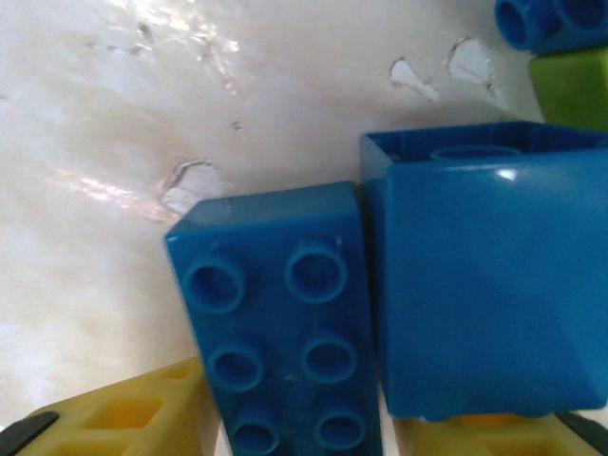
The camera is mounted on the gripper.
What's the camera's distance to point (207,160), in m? Point (207,160) is at a depth of 0.074 m.
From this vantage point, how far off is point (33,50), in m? Point (33,50) has a depth from the camera of 0.068 m.
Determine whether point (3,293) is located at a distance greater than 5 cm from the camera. yes
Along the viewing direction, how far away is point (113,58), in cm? The estimated depth of point (113,58) from the camera is 6.8 cm.
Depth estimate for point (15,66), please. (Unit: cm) The camera sees point (15,66) at a depth of 6.9 cm.
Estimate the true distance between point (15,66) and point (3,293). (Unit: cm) Point (3,293) lies at a distance from point (15,66) of about 5.1 cm.
